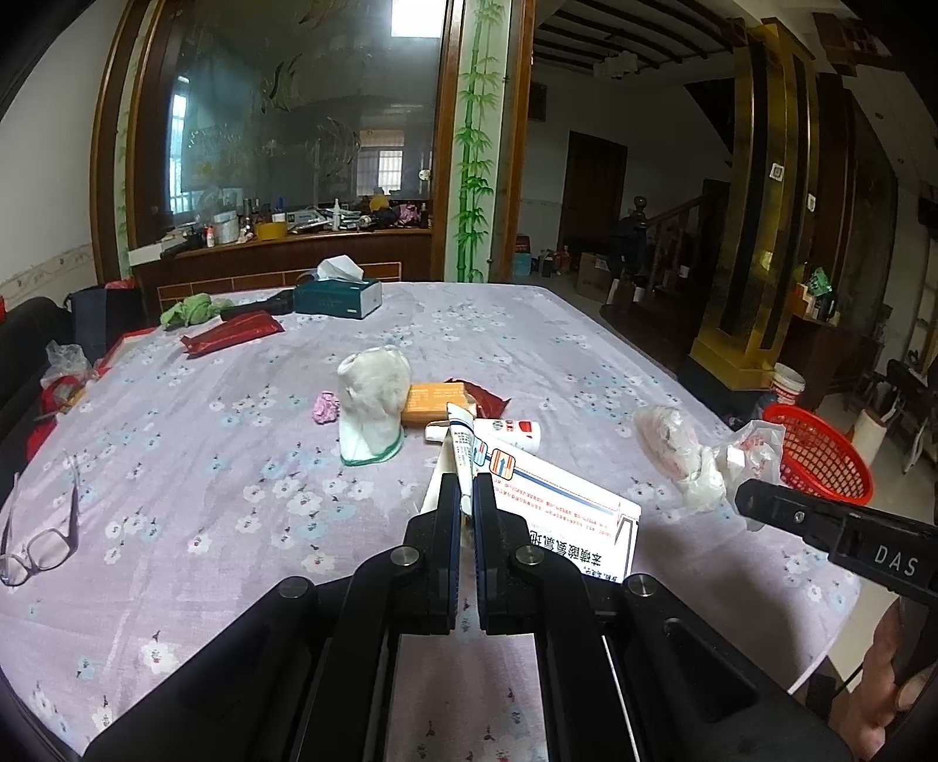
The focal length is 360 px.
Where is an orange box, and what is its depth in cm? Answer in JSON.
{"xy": [434, 403], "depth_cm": 30.0}
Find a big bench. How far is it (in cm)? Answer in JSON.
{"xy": [176, 446], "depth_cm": 27.4}
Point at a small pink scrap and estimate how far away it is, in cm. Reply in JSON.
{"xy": [326, 408], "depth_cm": 33.2}
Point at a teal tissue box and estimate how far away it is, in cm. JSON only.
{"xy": [337, 296], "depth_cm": 57.7}
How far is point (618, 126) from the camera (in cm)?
377.8
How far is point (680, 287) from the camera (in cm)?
288.7
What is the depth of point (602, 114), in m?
3.671
